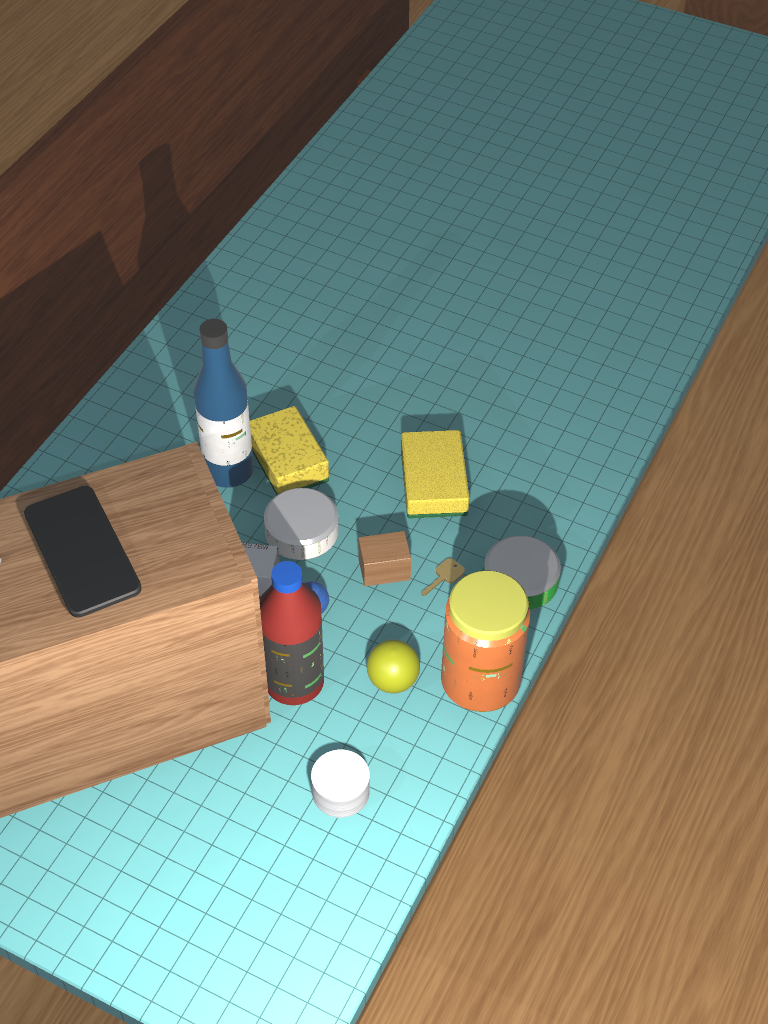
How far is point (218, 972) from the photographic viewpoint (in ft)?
4.58

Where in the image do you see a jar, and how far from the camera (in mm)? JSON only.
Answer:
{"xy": [484, 641], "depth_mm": 1479}

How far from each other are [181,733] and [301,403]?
51.3 centimetres

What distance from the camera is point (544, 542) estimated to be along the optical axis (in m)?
1.68

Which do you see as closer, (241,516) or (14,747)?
(14,747)

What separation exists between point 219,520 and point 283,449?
359mm

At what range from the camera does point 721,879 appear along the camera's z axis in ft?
7.35

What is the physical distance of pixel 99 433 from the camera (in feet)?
6.00

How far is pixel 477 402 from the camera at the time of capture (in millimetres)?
1866

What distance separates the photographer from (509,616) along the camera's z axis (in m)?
1.48

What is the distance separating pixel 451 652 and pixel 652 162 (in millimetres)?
979

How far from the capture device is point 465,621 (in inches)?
58.06

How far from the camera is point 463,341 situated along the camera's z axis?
193.5 centimetres

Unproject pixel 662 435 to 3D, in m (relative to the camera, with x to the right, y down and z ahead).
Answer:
(0.346, -0.095, 1.852)

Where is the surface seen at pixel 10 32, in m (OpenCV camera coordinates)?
(-0.912, -1.170, 3.643)

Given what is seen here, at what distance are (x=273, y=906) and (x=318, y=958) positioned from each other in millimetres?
69

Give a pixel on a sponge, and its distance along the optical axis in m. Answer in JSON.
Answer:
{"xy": [288, 451], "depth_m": 1.762}

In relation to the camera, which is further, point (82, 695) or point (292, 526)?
point (292, 526)

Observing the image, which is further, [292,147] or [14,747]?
[292,147]
